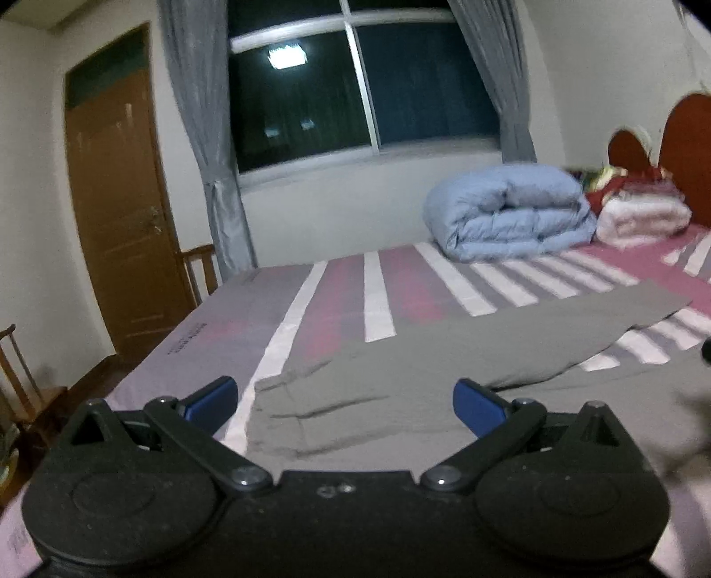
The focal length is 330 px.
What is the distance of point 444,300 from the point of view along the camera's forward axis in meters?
0.680

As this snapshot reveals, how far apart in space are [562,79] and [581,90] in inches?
7.75

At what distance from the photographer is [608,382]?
313 millimetres

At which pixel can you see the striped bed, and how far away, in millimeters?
[337, 289], 921 millimeters

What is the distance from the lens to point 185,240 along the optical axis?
5.678 ft

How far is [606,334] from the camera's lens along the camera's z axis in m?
0.406

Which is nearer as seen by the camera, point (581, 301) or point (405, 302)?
point (581, 301)

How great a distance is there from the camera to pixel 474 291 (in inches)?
27.30

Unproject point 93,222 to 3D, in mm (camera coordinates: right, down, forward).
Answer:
(-1653, -518, 1637)

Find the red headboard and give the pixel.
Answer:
(684,142)

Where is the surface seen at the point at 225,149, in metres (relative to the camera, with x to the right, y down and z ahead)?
(-0.647, -0.810, 1.531)

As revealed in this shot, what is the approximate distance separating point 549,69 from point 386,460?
2286 millimetres

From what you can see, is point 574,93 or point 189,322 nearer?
point 189,322

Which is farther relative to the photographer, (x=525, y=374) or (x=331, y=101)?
(x=331, y=101)

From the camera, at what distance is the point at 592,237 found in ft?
2.835

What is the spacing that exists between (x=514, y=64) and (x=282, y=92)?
136.1cm

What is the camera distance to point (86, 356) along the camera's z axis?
168.0cm

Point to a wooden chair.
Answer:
[21, 386]

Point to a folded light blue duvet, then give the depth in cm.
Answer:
[511,214], 87.7 cm

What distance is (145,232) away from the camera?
5.510 ft

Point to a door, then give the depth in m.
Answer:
(120, 199), 1.608 m

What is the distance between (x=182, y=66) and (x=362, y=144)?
3.795 feet
